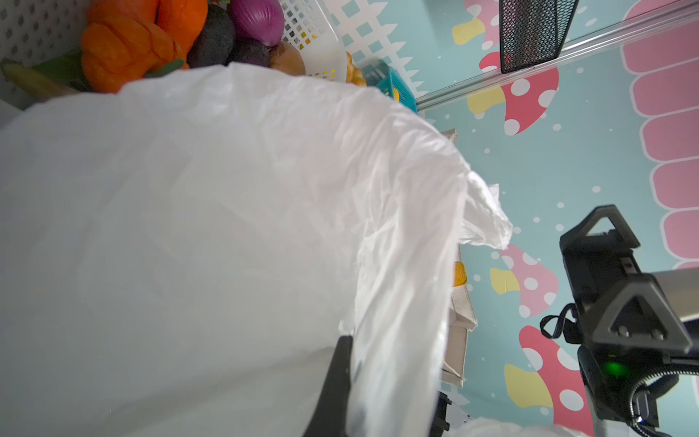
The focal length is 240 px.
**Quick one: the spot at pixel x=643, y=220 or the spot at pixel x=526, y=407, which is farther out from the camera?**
the spot at pixel x=526, y=407

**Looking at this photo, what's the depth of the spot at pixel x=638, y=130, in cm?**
roughly 59.3 centimetres

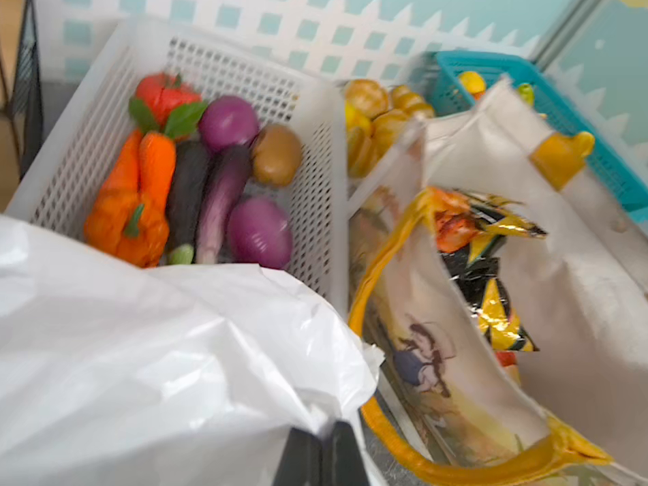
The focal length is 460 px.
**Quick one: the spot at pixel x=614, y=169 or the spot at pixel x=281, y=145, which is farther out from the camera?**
the spot at pixel x=614, y=169

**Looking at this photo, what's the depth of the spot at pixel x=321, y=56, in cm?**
roughly 69.5 centimetres

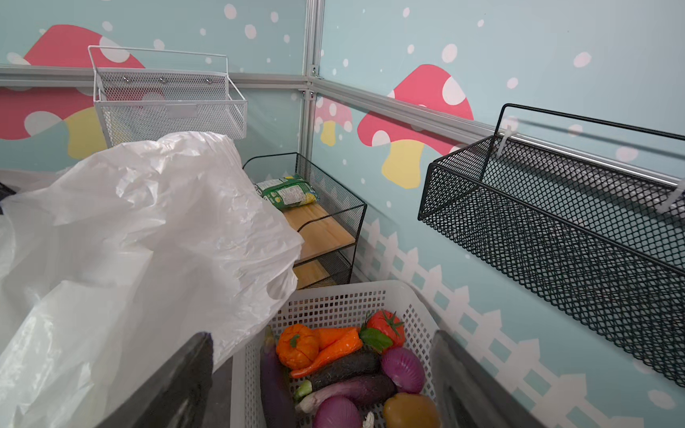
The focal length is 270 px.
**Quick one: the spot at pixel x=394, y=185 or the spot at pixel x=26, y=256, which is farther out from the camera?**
the spot at pixel x=394, y=185

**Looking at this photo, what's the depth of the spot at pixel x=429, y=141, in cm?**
roughly 53.7 centimetres

